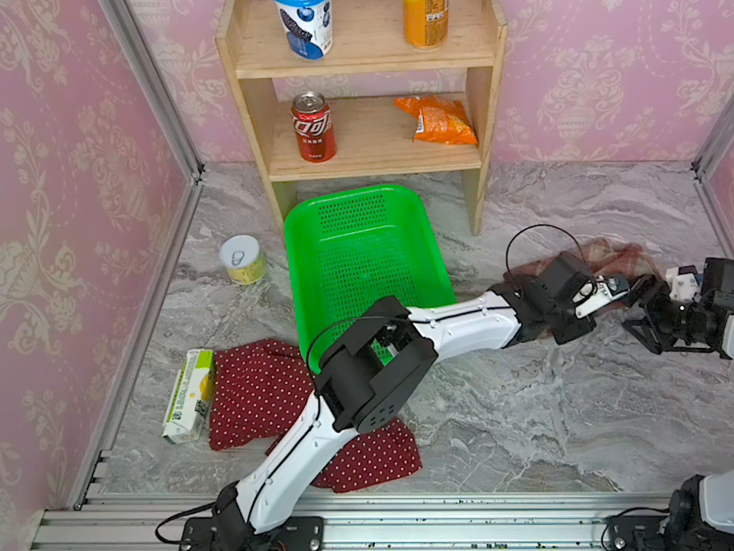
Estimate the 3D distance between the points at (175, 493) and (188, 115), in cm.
74.1
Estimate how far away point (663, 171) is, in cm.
122.5
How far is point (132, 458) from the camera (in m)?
0.838
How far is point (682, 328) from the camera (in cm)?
80.0
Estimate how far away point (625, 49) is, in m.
1.032
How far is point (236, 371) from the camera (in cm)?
89.2
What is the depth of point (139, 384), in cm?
91.3
